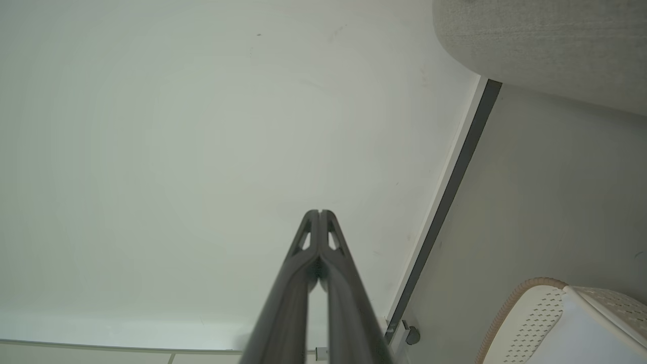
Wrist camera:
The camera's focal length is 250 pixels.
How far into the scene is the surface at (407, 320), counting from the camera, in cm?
About 101.2cm
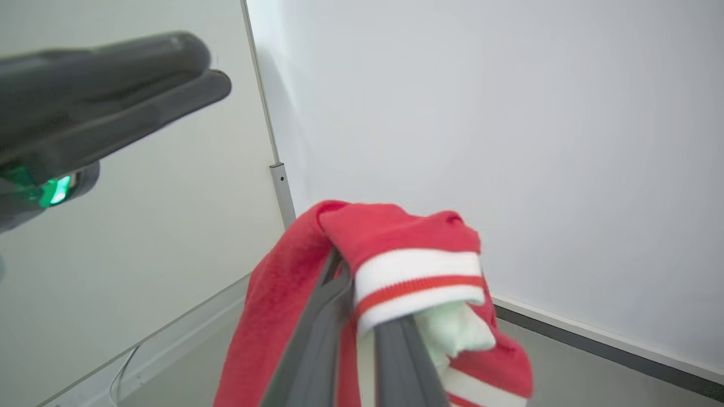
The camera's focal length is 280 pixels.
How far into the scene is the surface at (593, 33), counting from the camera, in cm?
About 40.0cm
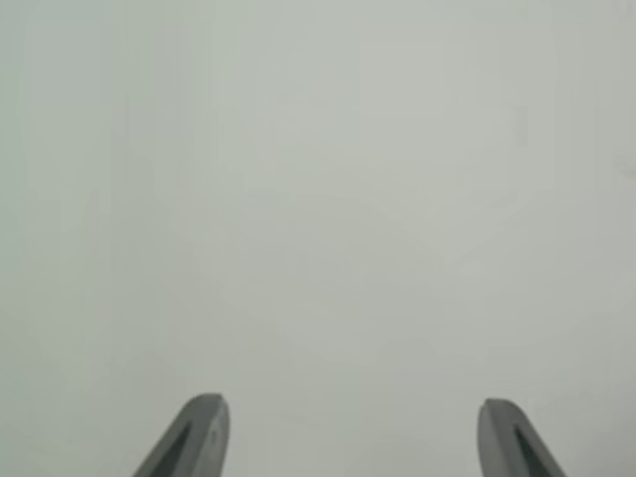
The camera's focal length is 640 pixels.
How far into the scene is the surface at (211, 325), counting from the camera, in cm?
About 67.9cm
